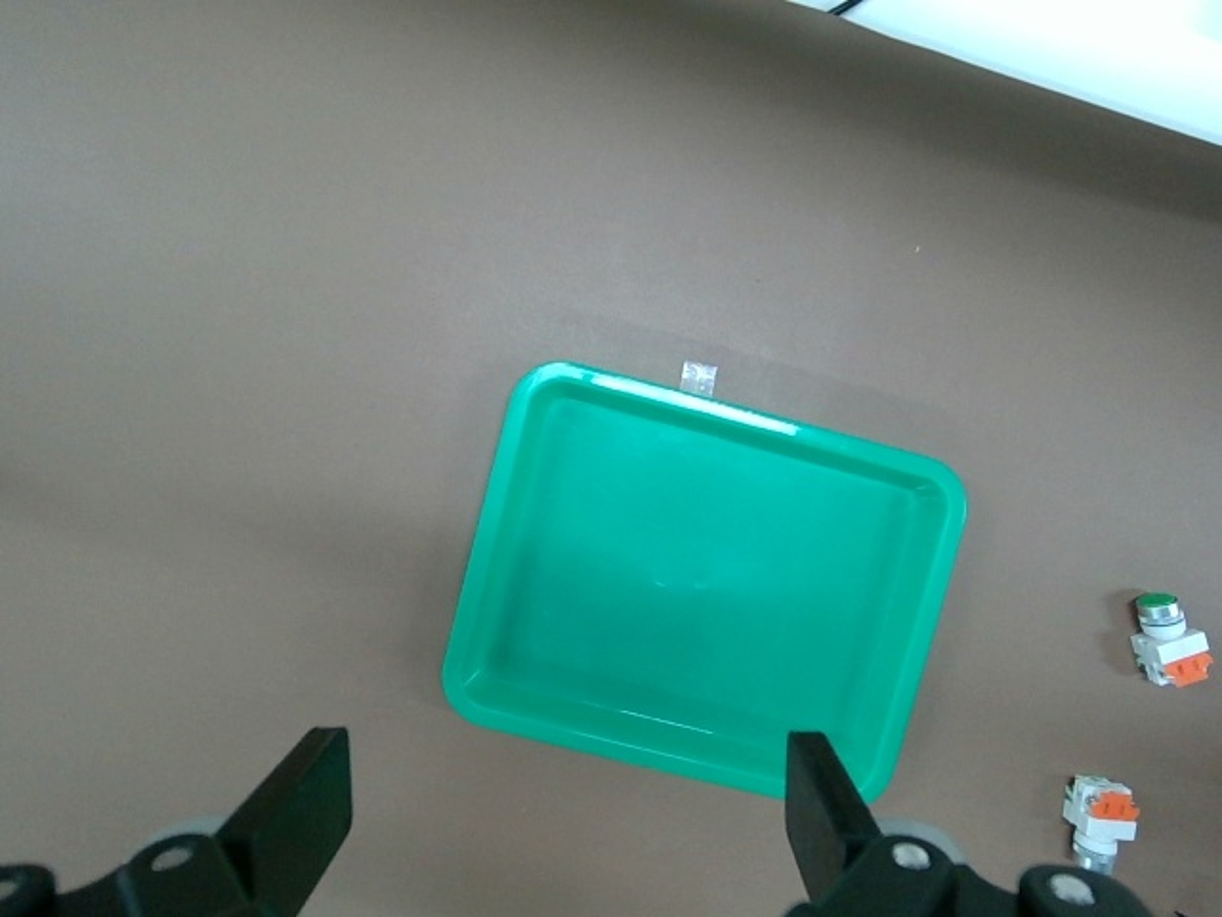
Compared with the spot now at the image centre, does the white buttons at (1106, 812) slip out of the picture later or earlier when the camera turns left?
Earlier

Is the white buttons at (1106, 812) lost if only the left half of the frame is kept?
Yes

